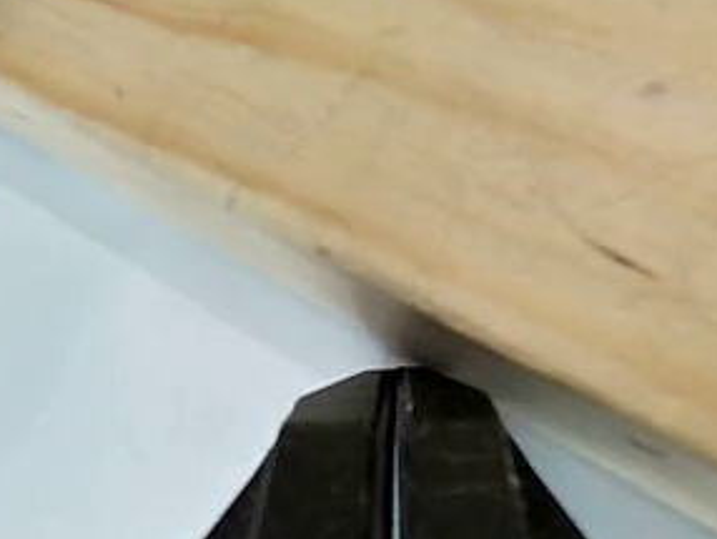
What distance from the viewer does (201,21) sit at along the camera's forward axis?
0.302 ft

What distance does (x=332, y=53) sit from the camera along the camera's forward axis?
0.084 meters

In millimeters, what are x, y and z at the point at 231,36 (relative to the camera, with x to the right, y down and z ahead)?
(-14, -26, 90)

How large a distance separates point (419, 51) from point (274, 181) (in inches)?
0.79

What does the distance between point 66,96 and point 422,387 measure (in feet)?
0.182

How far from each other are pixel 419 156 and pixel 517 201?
0.037 ft

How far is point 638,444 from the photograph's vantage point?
0.216 ft

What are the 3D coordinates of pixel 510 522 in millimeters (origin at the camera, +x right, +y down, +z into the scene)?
(12, 20, 58)

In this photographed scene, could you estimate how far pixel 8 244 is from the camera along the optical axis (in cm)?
13.2

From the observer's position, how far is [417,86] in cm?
7.8

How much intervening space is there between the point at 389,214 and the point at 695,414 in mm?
33

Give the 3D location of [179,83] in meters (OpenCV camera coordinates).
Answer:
(-0.020, -0.021, 0.089)

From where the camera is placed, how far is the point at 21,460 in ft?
0.386

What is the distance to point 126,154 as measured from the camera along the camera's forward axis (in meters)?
0.091

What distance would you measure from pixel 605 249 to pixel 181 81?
5.2 centimetres

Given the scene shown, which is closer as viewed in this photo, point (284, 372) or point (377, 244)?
point (377, 244)

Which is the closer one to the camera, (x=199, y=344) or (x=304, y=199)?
(x=304, y=199)

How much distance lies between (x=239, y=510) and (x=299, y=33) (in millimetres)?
52

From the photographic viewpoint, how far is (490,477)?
0.063 meters

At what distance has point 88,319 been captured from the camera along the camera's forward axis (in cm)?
12.1

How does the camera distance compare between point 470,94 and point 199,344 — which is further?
point 199,344
